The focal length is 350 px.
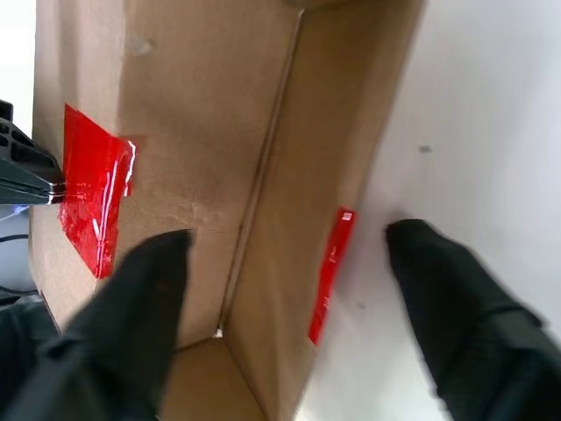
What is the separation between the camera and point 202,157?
0.357 ft

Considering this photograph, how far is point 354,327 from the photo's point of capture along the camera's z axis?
0.357 feet

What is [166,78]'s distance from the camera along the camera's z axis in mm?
89

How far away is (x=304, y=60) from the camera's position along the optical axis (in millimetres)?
114

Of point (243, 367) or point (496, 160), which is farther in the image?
point (243, 367)

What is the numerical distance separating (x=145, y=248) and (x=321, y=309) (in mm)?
61

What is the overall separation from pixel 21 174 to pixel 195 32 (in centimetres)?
7.5

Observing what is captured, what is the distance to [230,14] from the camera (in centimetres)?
9.5

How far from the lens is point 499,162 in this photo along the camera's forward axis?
0.09m

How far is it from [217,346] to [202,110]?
10.7cm

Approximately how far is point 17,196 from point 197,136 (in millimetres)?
66

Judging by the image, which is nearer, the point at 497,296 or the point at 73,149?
the point at 497,296

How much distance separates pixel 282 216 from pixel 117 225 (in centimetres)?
5.4

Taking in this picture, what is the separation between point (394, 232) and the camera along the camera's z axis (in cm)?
9.2

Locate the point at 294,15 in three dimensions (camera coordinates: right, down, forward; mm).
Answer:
(7, -62, 113)

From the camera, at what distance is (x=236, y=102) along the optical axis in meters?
0.11

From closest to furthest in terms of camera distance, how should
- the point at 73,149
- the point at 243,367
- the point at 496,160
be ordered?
the point at 496,160 < the point at 73,149 < the point at 243,367

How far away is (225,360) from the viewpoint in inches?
5.99

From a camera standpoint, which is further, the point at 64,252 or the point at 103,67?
the point at 64,252

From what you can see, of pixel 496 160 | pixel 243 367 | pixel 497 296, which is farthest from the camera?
pixel 243 367

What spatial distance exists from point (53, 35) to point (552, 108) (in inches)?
5.87

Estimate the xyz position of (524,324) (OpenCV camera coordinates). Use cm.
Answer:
(4.5, 2.1, 6.1)

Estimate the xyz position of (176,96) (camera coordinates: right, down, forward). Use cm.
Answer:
(-2.5, -2.9, 9.3)
